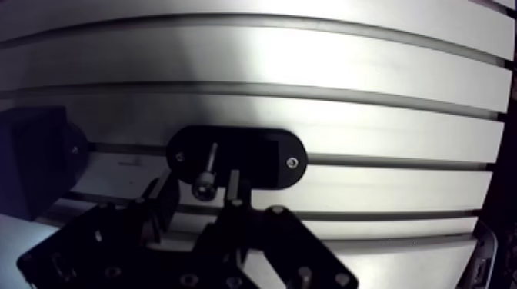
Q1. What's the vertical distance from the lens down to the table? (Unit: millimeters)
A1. about 209 millimetres

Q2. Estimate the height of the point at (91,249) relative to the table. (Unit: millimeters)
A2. about 123 millimetres

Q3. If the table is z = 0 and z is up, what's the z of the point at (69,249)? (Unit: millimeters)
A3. about 131 millimetres

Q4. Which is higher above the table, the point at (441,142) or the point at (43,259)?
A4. the point at (43,259)

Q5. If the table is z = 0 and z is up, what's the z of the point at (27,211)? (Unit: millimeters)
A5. about 71 millimetres

